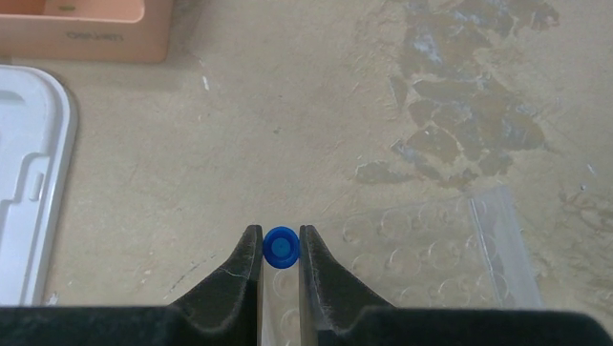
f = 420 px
Give me the range from the camera to the spot at (553,40). -> around 271 mm
What's the distance between the spot at (426,236) and the spot at (473,180)? -> around 44 mm
Length of the straight line joining the spot at (553,40) and the spot at (11,164)? -> around 330 mm
Judging from the image, how far is the spot at (194,71) from the spot at (95,97)? -> around 62 mm
What distance separates the spot at (11,164) from the camera? -> around 218 mm
Please report the distance between the lens and the spot at (194,71). -> around 254 mm
Need depth of the spot at (95,97) from the camera. -> around 246 mm
Can you tell how far the spot at (426,236) is from the camera? -> around 235 mm
